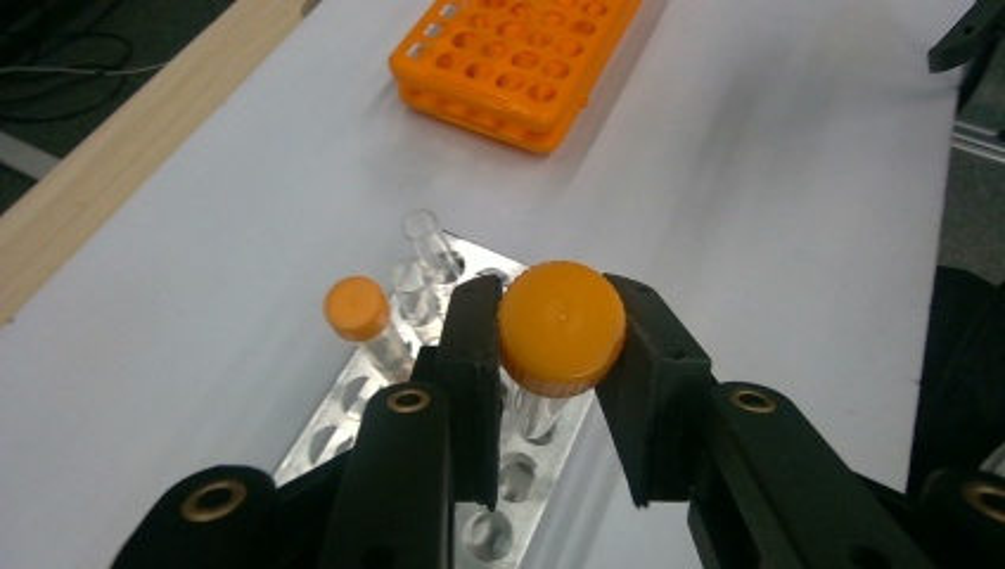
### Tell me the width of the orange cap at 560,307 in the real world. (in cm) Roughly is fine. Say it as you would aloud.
two centimetres

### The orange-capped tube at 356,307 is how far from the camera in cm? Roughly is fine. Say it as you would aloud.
seventeen centimetres

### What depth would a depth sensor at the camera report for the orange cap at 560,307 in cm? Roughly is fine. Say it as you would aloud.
nine centimetres

